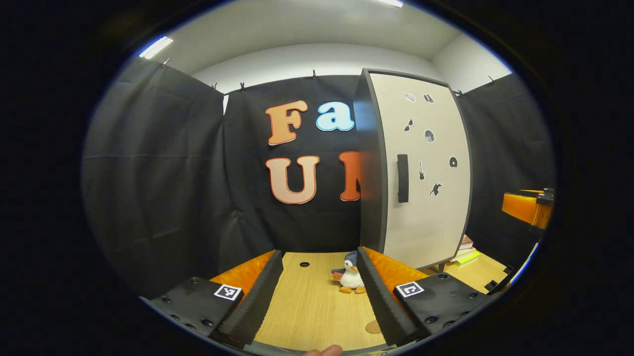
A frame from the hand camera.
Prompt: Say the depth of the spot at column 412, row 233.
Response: 40.8 centimeters

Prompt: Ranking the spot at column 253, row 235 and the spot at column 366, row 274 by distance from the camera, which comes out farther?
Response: the spot at column 253, row 235

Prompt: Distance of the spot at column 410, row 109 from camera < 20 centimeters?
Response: no

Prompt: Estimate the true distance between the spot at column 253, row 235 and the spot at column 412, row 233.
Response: 94.2 centimeters

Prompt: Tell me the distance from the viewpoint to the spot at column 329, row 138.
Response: 91.6 centimeters

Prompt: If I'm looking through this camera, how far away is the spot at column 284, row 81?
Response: 93.6 centimeters

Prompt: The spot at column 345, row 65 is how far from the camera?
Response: 93.0 centimeters

